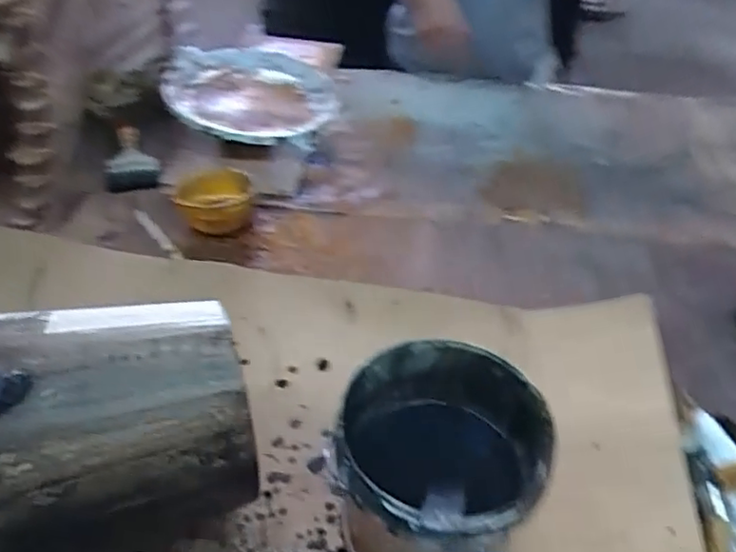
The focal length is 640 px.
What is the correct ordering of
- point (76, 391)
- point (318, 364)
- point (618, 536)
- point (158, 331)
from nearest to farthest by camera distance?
point (76, 391), point (158, 331), point (618, 536), point (318, 364)

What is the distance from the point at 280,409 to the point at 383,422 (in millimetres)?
160

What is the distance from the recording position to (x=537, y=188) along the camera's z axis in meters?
1.091

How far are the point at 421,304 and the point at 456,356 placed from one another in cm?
25.8

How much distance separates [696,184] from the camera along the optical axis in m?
1.110

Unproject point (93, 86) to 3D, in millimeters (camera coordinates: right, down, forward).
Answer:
(-485, -335, 1132)

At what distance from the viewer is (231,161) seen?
3.631 feet

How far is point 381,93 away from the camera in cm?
131.5

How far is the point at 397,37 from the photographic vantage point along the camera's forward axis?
57.40 inches

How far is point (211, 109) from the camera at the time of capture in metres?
1.131

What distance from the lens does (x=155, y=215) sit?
94.3cm

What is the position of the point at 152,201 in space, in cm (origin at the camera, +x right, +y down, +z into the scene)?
(-32.1, -11.1, 95.6)

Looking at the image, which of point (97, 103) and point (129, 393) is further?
point (97, 103)

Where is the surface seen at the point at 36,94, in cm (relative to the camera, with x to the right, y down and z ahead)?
(-42.8, -23.4, 82.7)

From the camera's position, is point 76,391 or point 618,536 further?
point 618,536

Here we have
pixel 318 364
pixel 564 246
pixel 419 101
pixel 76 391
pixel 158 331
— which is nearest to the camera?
pixel 76 391

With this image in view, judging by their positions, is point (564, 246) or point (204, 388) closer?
point (204, 388)

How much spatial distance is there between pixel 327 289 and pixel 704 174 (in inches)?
28.50

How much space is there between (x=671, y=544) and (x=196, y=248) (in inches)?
27.05

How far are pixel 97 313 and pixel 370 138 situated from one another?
28.57 inches

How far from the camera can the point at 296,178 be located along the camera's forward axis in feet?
3.449

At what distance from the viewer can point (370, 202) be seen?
101.8 cm

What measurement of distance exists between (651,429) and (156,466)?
48.1 centimetres
